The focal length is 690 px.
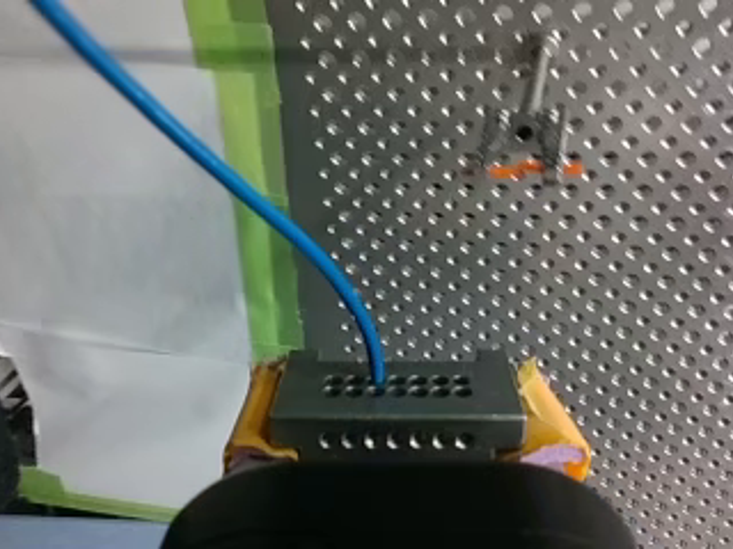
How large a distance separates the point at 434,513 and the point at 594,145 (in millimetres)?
352

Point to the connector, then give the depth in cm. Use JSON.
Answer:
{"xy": [399, 417], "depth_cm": 10.9}

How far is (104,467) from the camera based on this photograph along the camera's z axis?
0.68m

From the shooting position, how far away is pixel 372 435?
0.363ft

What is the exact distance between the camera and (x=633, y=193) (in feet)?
1.30

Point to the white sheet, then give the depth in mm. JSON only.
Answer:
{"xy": [67, 229], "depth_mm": 530}

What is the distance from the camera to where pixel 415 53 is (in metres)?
0.39

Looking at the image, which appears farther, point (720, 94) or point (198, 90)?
point (198, 90)

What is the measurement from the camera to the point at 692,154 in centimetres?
37.7

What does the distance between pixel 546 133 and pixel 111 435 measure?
0.48m

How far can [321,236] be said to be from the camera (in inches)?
18.35

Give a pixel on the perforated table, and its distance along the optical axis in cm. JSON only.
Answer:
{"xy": [699, 344], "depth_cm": 43.6}

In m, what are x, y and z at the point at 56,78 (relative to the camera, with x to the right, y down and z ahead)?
(-0.201, -0.127, 0.459)

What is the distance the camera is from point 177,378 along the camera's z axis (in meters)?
0.58

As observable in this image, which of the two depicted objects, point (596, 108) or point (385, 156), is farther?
point (385, 156)

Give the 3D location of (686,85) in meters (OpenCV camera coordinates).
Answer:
(0.167, -0.098, 0.360)

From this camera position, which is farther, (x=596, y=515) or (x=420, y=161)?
(x=420, y=161)

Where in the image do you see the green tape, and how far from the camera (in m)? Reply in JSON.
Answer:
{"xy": [241, 126], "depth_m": 0.439}

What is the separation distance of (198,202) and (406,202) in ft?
0.49

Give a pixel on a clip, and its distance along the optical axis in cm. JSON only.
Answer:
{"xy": [530, 138], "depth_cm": 39.5}

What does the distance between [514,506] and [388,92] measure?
352mm

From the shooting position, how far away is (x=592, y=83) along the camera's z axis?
1.220 ft
